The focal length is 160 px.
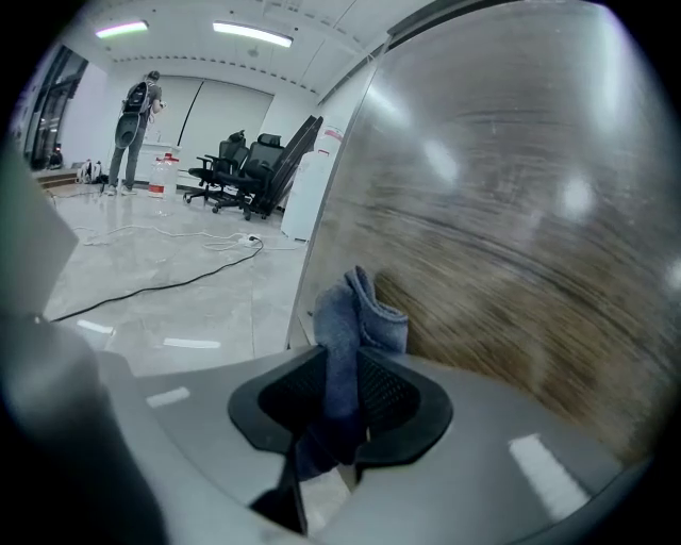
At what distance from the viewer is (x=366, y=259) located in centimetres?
12.6

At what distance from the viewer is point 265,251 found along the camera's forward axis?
95.4 cm

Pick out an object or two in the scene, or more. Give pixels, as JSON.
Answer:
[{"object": "dark brown wooden locker door", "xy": [512, 212]}]

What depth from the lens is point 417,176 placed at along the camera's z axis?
0.091m

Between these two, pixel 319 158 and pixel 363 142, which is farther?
pixel 319 158

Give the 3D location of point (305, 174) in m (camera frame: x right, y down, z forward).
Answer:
(-0.335, -0.842, 1.240)

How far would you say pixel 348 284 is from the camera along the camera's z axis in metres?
0.114

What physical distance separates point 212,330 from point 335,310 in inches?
17.70

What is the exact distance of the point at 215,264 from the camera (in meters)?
0.617

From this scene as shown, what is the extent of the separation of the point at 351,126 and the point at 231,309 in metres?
0.562

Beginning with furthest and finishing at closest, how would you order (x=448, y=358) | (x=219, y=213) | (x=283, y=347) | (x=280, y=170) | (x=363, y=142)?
(x=280, y=170) > (x=219, y=213) > (x=283, y=347) > (x=363, y=142) > (x=448, y=358)

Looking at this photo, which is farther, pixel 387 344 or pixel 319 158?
pixel 319 158

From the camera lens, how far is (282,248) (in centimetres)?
111.5

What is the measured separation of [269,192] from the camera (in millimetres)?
1942

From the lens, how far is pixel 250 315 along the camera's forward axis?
45.7cm

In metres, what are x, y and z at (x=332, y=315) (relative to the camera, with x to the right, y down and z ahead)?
(-0.008, 0.030, 0.105)

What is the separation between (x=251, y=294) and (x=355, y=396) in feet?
1.895

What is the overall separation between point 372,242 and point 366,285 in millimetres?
36
